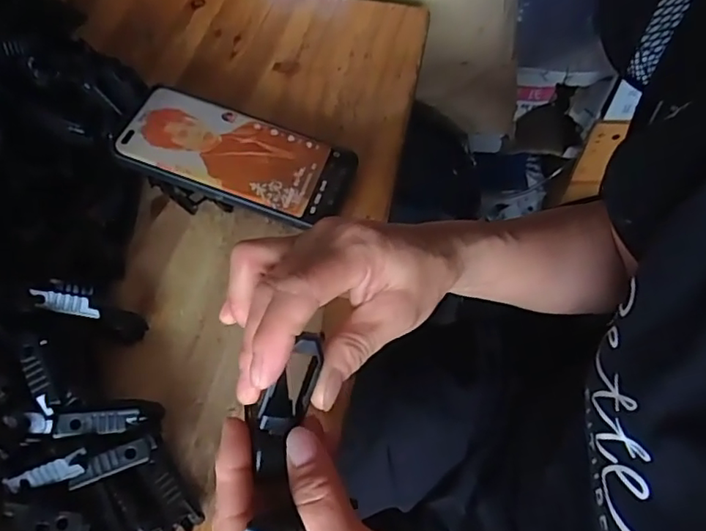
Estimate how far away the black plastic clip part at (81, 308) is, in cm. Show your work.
Opposite edges: (28, 289), (144, 335)
Physical size parallel to the image plane ≈ 7.4 cm
Size in pixels = √((144 - 28)² + (335 - 289)²) = 125 px
Focal length ≈ 560 px
Depth = focal length · physical size / size in pixels = 560 · 7.4 / 125 = 33.2 cm
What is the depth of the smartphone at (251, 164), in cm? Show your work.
Opposite edges: (128, 121), (345, 197)
Physical size parallel to the image plane ≈ 16.7 cm
Size in pixels = √((345 - 128)² + (197 - 121)²) = 230 px
Depth = focal length · physical size / size in pixels = 560 · 16.7 / 230 = 40.7 cm
